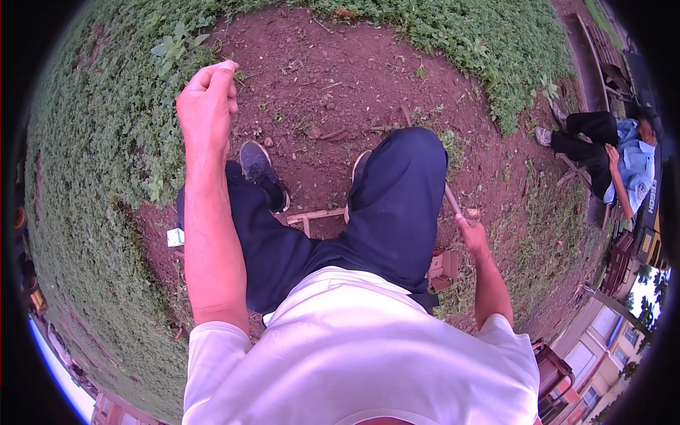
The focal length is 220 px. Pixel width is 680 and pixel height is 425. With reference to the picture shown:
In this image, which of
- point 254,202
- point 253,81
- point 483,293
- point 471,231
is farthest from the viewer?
point 253,81

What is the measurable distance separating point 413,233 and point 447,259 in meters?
0.650

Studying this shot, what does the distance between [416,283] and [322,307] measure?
0.699 feet

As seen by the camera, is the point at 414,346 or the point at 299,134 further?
the point at 299,134

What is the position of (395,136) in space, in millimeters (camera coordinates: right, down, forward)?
(78, -116, 320)

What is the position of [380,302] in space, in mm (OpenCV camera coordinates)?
(57, 149, 329)

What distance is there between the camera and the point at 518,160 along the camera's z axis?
0.919 metres

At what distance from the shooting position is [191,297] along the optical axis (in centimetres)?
23.2

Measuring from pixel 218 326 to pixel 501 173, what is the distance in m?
1.242

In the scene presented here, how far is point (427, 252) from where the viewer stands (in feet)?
1.275

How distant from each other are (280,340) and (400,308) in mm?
196

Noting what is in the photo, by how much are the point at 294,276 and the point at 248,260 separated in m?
0.117

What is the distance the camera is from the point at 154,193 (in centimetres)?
52.7

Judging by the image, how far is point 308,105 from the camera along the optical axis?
65.9 cm

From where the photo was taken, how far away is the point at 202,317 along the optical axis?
0.744 ft

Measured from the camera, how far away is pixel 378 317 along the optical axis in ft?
1.024

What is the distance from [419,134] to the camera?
11.87 inches

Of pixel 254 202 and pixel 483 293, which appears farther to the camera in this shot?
pixel 483 293

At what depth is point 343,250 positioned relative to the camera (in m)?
0.435

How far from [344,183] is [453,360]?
0.658 metres

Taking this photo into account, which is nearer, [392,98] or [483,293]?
[483,293]

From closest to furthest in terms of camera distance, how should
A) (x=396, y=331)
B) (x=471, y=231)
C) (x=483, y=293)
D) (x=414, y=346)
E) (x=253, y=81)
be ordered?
1. (x=414, y=346)
2. (x=396, y=331)
3. (x=483, y=293)
4. (x=471, y=231)
5. (x=253, y=81)

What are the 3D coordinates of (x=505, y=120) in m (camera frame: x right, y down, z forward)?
(0.760, -0.425, 0.757)
